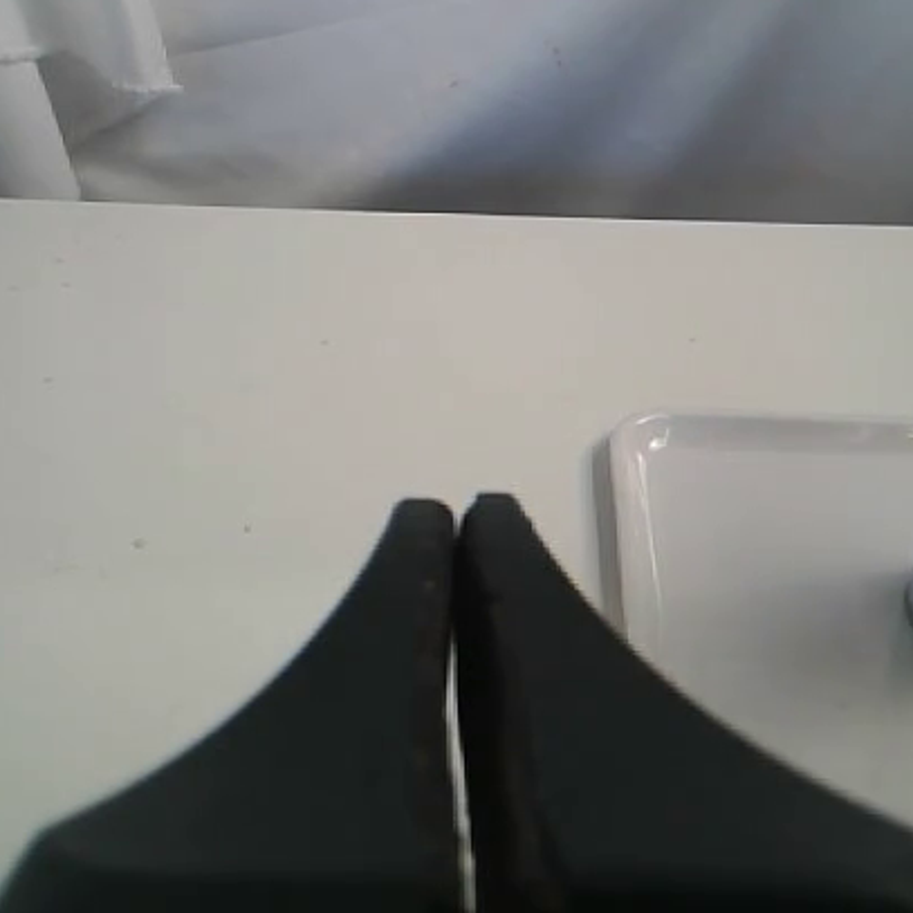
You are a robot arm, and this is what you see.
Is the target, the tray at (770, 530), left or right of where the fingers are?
Right.
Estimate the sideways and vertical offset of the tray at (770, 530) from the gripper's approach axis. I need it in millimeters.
128 mm to the right; 163 mm down.
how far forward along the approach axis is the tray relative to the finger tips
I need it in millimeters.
About 288 mm.
